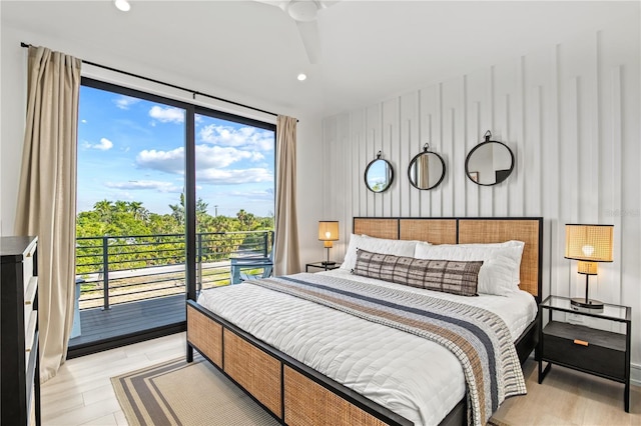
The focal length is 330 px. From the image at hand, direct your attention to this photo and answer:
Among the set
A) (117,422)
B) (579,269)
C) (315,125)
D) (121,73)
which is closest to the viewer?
(117,422)

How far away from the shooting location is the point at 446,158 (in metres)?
3.55

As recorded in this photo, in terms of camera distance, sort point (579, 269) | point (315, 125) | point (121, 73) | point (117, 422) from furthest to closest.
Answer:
point (315, 125) > point (121, 73) > point (579, 269) > point (117, 422)

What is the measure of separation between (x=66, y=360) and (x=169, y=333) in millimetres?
881

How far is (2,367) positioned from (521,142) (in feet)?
11.9

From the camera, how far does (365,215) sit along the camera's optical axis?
437 cm

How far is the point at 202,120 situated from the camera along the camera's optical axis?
3.86 metres

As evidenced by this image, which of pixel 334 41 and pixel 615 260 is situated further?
pixel 334 41

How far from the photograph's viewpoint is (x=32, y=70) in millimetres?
2572

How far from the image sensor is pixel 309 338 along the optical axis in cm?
175

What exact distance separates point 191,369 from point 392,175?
2.92 m

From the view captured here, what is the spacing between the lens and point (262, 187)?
450 cm

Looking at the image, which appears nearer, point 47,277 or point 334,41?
point 47,277

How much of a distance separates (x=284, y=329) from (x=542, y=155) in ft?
8.76

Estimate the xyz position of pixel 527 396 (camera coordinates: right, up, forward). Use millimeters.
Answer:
(1441, -1280, 2283)

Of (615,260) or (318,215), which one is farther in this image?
(318,215)

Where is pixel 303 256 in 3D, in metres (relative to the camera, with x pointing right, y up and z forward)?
(-0.24, -0.62, 4.69)

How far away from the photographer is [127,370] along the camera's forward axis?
2.68 m

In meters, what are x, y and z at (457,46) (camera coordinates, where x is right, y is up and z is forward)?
(1.29, 1.58, 3.10)

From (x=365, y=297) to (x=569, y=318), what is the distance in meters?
1.80

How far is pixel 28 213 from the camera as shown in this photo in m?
2.55

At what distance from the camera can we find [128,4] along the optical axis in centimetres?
261

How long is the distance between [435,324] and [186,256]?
2.73 m
